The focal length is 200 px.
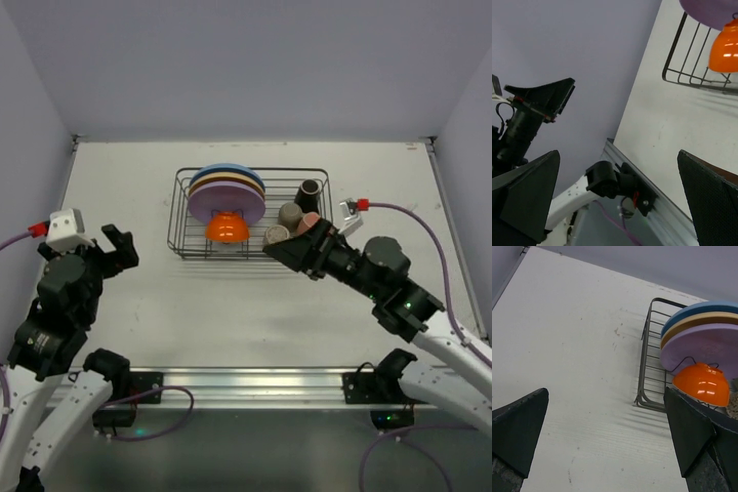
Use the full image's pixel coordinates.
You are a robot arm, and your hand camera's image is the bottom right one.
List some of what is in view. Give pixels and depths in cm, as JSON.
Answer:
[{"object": "purple plate", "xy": [714, 351], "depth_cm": 40.5}, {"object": "bowl", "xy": [702, 384], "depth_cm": 38.0}]

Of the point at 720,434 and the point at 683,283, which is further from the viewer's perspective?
the point at 683,283

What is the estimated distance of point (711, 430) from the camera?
0.084m

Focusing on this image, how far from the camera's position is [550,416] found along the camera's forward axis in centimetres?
38.9

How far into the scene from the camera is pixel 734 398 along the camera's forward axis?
0.446 m

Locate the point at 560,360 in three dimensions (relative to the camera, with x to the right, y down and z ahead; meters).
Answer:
(-0.121, -0.020, 0.448)

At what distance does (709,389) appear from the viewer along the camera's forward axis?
376 mm

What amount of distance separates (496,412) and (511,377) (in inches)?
13.53

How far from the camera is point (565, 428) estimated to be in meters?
0.385

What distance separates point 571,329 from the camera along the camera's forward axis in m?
0.491

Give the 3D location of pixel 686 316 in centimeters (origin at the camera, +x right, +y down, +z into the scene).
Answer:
(14.0, -10.1, 38.8)

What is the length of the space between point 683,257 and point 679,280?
0.079 m

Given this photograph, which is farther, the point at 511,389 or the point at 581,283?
the point at 581,283

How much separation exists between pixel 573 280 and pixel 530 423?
535 mm

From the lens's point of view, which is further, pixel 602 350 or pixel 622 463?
pixel 602 350

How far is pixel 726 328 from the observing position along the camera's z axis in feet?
1.084

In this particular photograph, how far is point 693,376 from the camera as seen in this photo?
1.286 ft

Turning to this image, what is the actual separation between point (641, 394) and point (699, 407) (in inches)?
11.03
